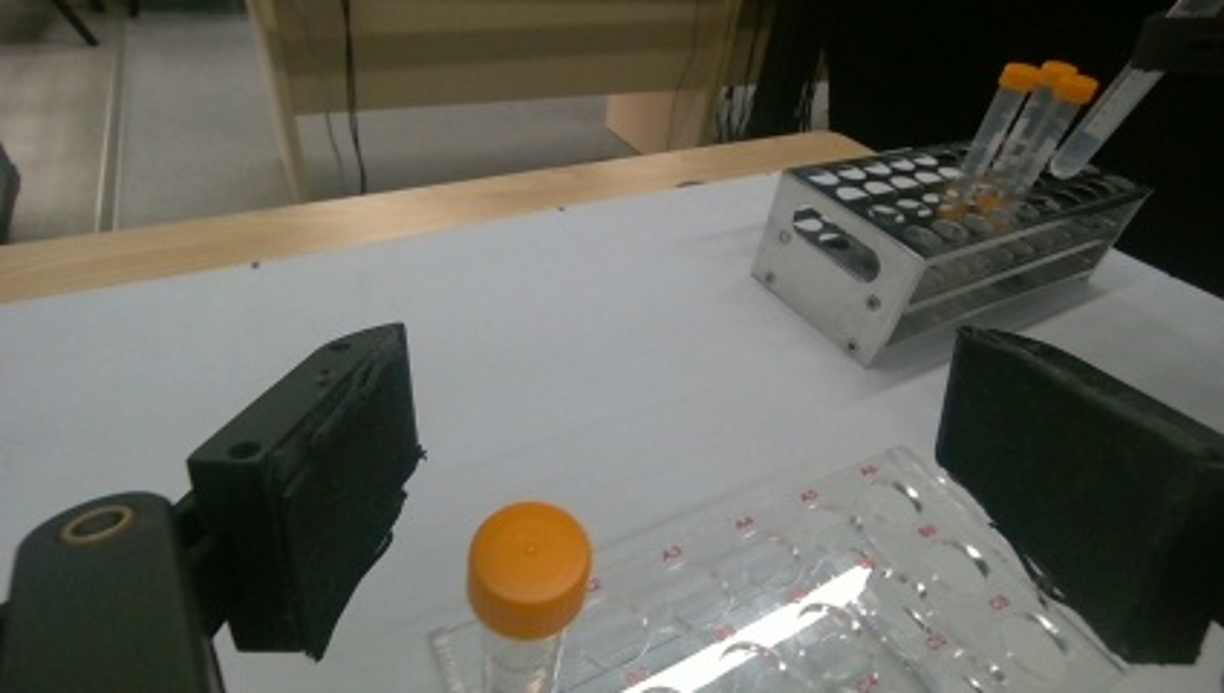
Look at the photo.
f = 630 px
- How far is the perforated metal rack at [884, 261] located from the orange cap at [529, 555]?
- about 277 mm
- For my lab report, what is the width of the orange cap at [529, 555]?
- about 19 mm
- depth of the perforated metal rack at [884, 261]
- about 321 mm
